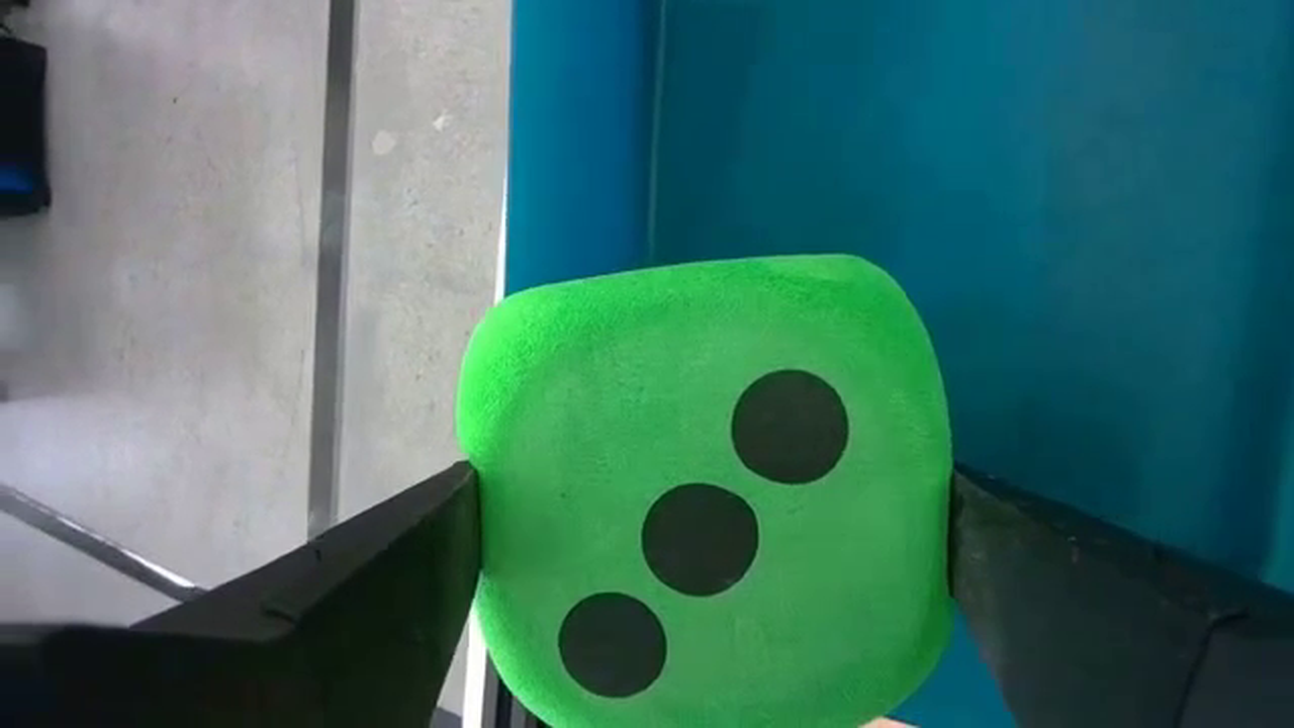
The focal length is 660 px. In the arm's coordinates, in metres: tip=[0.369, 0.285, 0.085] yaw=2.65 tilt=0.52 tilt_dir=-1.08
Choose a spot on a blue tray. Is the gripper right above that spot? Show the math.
Blue tray: pixel (1032, 148)
Where the gripper would land: (713, 483)
Error right in the image ≈ 0.051 m
Error up in the image ≈ 0.072 m
Image right, in the arm's axes = (cos(yaw), sin(yaw)) = (cos(2.65), sin(2.65)) = (-0.882, 0.472)
Image up, in the arm's axes = (-sin(yaw), cos(yaw)) = (-0.472, -0.882)
Move = error right · image right + error up · image up = 0.051 · (-0.882, 0.472) + 0.072 · (-0.472, -0.882) = (-0.079, -0.039) m
Goal = tip + move = (0.369, 0.285) + (-0.079, -0.039) = (0.290, 0.246) m
Length of the move = √((-0.079)² + (-0.039)²) = 0.088 m
Lined up (within 0.02 m)? 0.088 ≥ 0.02, so no
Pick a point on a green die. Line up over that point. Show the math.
Green die: pixel (702, 411)
Where the gripper would land: (713, 483)
Error right in the image ≈ 0.002 m
Error up in the image ≈ 0.013 m
Image right, in the arm's axes = (cos(yaw), sin(yaw)) = (cos(2.65), sin(2.65)) = (-0.882, 0.472)
Image up, in the arm's axes = (-sin(yaw), cos(yaw)) = (-0.472, -0.882)
Move = error right · image right + error up · image up = 0.002 · (-0.882, 0.472) + 0.013 · (-0.472, -0.882) = (-0.008, -0.011) m
Goal = tip + move = (0.369, 0.285) + (-0.008, -0.011) = (0.361, 0.274) m
Length of the move = √((-0.008)² + (-0.011)²) = 0.014 m
Lined up before moving (within 0.02 m)? 0.014 < 0.02, so yes
